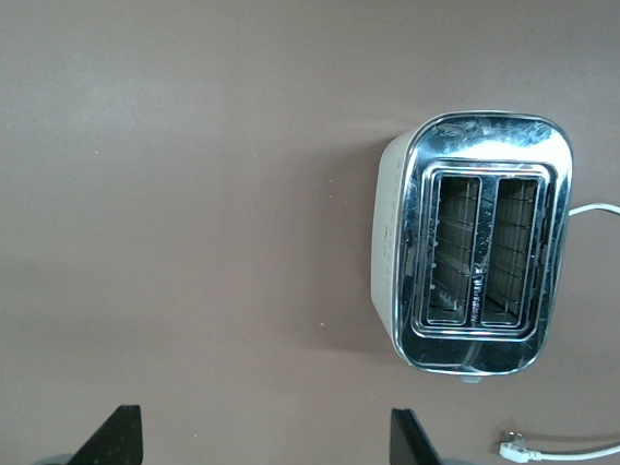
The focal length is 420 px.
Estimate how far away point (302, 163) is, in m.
0.55
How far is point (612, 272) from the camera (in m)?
0.57
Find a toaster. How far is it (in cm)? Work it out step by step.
Position in the image: (475, 257)
Opposite edges: (457, 373), (479, 111)
Apparent span = √((479 - 457)² + (373 - 111)²) = 263 px
True span ≈ 24.4 cm
Depth = focal length × true span / apparent span = 420 × 24.4 / 263 = 39.0 cm
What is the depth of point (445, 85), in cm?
53.0
